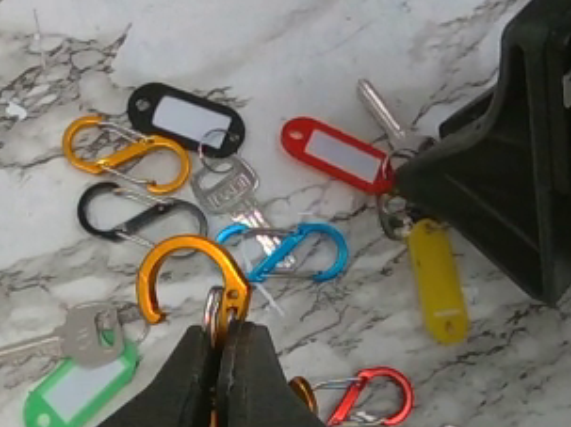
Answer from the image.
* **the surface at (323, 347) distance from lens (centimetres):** 28.3
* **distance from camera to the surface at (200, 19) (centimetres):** 31.0
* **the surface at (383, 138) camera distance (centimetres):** 30.5
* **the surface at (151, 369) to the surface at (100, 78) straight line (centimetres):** 11.9
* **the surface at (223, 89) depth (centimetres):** 30.4
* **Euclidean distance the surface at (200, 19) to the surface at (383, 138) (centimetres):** 9.0
